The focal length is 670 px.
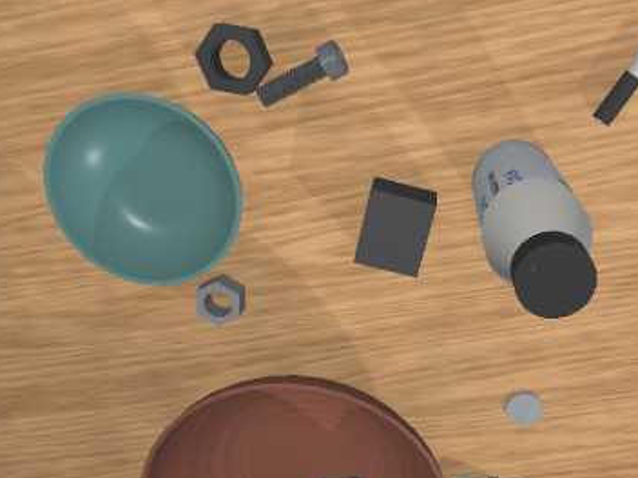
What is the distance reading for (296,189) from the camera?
1.288 ft

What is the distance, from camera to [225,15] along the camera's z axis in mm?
368

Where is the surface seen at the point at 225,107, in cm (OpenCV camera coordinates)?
(-5.0, -7.1, 38.4)

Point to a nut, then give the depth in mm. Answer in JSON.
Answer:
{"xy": [218, 71], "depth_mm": 366}

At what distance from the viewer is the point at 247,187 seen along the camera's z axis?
39.7cm

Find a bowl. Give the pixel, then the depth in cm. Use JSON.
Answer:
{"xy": [142, 189], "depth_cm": 40.4}

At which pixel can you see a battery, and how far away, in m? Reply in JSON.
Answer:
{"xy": [628, 84], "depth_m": 0.333}

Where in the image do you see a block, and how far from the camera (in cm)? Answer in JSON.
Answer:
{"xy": [396, 227], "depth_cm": 36.2}

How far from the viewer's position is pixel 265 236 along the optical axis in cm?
40.5

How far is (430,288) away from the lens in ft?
1.31

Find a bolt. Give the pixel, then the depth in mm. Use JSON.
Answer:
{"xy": [305, 75], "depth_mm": 356}

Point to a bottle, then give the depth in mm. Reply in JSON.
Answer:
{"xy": [533, 229], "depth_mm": 248}

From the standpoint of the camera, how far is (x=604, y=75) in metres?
0.34

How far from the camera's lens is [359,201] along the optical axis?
15.30 inches

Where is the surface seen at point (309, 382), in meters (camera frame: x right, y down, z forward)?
(-0.005, 0.082, 0.378)

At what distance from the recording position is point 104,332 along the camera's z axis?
1.461 ft
